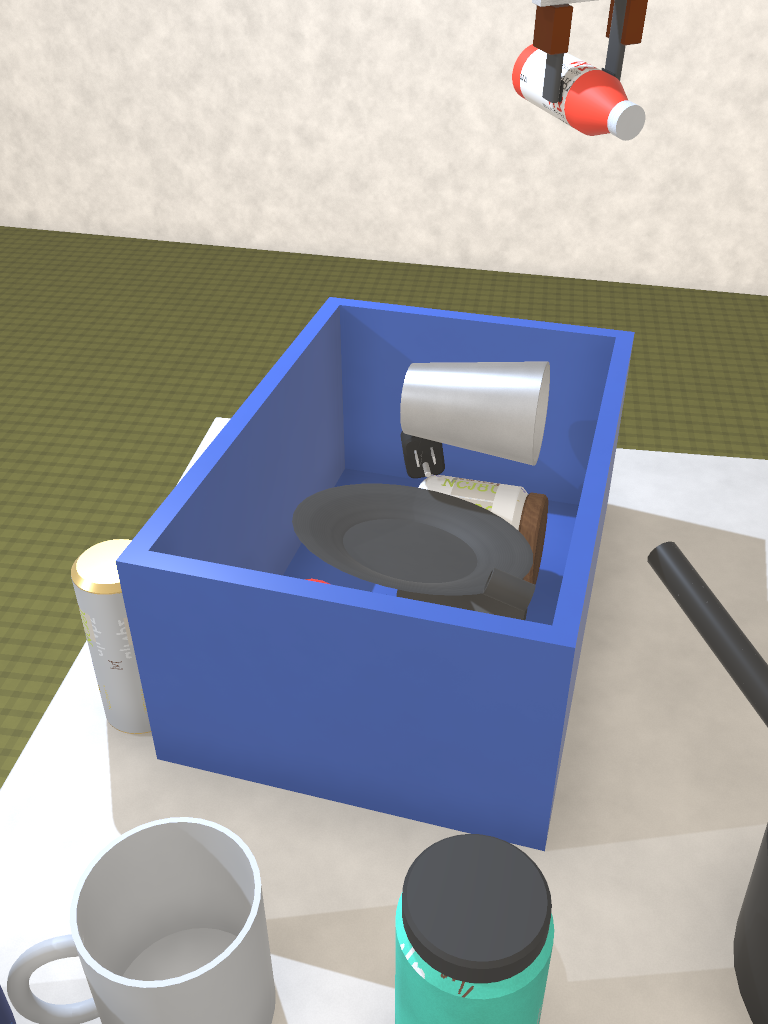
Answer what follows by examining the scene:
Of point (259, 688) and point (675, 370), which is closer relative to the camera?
point (259, 688)

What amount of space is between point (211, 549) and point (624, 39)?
1.940ft

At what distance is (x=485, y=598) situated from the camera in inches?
27.44

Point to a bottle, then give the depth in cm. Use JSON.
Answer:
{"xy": [581, 96], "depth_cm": 86.4}

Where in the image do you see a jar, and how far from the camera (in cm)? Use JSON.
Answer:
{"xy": [472, 935], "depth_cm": 40.3}

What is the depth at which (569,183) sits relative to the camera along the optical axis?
2.76m

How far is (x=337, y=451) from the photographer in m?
0.91

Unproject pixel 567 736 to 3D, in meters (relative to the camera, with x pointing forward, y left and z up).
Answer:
(0.673, -0.125, -0.154)

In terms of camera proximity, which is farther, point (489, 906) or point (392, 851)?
point (392, 851)

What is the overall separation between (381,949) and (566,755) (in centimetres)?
18.5

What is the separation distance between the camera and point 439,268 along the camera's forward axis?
2.98 metres

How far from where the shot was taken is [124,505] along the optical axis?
1986mm

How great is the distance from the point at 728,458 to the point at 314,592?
569mm

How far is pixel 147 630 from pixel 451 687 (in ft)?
0.61

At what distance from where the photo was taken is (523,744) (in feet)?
1.81

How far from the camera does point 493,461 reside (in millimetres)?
888

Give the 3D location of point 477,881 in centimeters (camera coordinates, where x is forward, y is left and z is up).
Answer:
(42.3, -4.0, -15.9)

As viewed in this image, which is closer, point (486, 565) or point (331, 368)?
point (486, 565)

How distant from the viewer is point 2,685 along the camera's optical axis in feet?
5.19
